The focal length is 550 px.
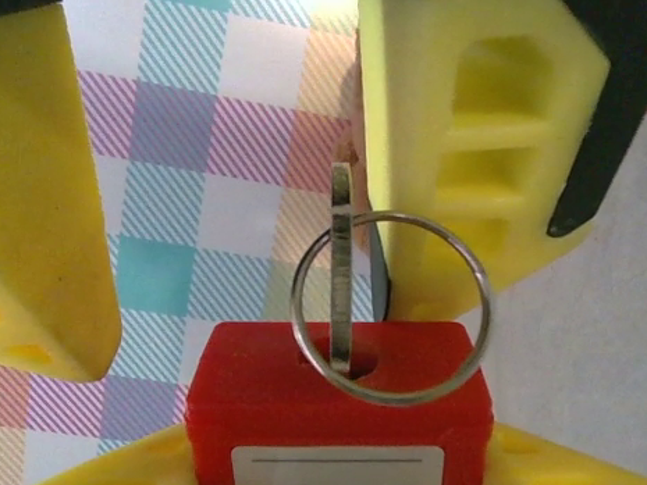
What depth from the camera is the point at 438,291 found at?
8.1 centimetres

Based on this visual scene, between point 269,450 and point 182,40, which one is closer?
point 269,450

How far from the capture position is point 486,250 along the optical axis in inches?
2.84

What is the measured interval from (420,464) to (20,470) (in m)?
0.777

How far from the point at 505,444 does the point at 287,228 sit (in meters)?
0.566

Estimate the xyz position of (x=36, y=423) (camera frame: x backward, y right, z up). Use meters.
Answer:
(-0.674, -0.353, -0.223)

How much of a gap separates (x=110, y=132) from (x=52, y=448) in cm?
39.9

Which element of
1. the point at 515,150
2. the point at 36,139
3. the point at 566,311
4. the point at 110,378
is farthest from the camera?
the point at 110,378

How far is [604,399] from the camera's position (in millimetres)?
251

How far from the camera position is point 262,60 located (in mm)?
602

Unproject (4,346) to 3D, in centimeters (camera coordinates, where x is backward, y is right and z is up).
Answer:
(-8.0, -4.6, -1.5)

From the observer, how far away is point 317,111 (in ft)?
2.017

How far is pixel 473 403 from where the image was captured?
0.212 ft

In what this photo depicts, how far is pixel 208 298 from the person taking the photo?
25.72 inches

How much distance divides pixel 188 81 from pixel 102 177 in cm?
14.6

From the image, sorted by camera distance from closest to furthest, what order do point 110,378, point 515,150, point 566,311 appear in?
1. point 515,150
2. point 566,311
3. point 110,378

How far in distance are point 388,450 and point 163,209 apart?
60.0 centimetres

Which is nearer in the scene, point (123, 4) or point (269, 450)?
point (269, 450)

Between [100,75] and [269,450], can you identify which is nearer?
[269,450]

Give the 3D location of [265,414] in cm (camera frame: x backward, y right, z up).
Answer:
(-6.5, -0.7, -2.1)

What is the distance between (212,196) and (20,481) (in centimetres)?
44.0

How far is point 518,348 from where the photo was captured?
1.131 ft

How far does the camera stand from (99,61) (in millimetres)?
595
